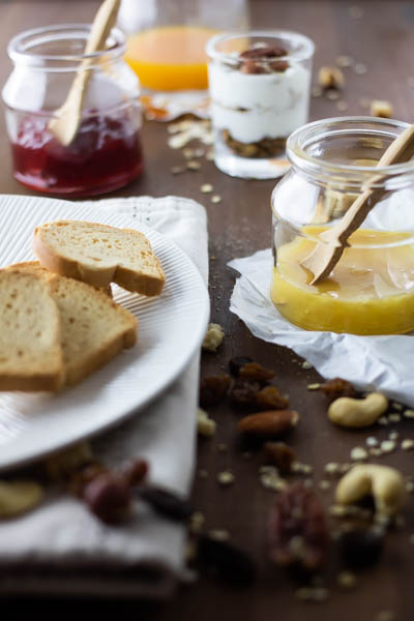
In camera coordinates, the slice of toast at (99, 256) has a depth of 0.510 meters.
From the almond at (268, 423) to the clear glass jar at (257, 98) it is 0.244 meters.
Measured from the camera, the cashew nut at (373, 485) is 0.422 meters away.
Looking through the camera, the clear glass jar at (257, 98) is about 0.641 meters away.
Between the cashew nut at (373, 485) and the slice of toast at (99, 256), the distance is 0.160 meters.
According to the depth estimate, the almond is 0.451 meters from the camera.
